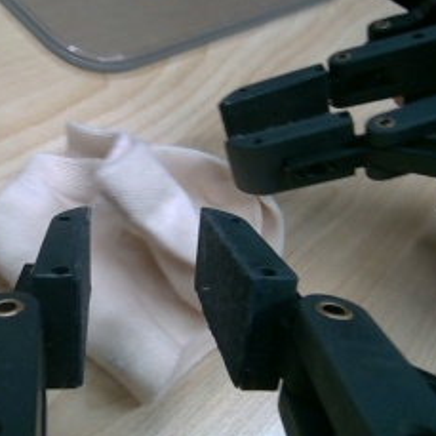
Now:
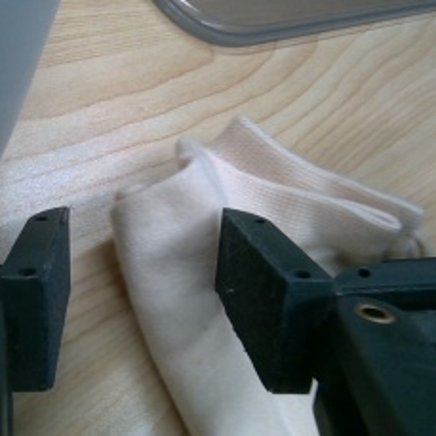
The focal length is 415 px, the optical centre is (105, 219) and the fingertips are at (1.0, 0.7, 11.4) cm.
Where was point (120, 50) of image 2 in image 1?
[24, 94]
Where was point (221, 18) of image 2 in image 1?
[113, 51]
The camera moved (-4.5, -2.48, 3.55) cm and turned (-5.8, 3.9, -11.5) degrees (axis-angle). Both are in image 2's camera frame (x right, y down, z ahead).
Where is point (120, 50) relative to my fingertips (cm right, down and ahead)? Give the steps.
In image 1: (24, 94)
Lens distortion: small
Corrected for the turn = (24, 94) rotated by (5.8, -3.9, 11.5) degrees = (23, 27)
Shift in x = 23 - 120 = -97 px
Pixels from centre = 23 - 105 = -82 px
Depth = (focal length * move right - pixels from centre * move ahead) / shift = (415 * (-4.5) - (-82) * 3.55) / (-97) = (-1867.5 - (-291.1)) / (-97) = -1576.4 / (-97) = 16.3 cm
Right of the camera = (x - centre x) * depth / focal length = (120 - 105) * 16.3 / 415 = 0.6 cm
Down from the camera = (y - centre y) * depth / focal length = (50 - 219) * 16.3 / 415 = -6.6 cm
From the fingertips = (right, down, depth) - fingertips = (0.6, -6.6, 16.3) - (1.0, 0.7, 11.4) = (-0.4, -7.3, 4.9) cm
Is that point where the fingertips would close? no
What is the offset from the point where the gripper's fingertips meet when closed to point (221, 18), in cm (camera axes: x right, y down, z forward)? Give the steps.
In image 1: (113, 51)
Lens distortion: small
Corrected for the turn = (113, 51) rotated by (5.8, -3.9, 11.5) degrees = (124, 3)
Shift in x = 124 - 221 = -97 px
Pixels from centre = 124 - 105 = 19 px
Depth = (focal length * move right - pixels from centre * move ahead) / shift = (415 * (-4.5) - 19 * 3.55) / (-97) = (-1867.5 - 67.45) / (-97) = -1934.95 / (-97) = 19.9 cm
Right of the camera ≈ 5.7 cm
Down from the camera ≈ -9.8 cm
From the fingertips = (right, down, depth) - fingertips = (5.7, -9.8, 19.9) - (1.0, 0.7, 11.4) = (4.7, -10.5, 8.5) cm
Is that point where the fingertips would close? no
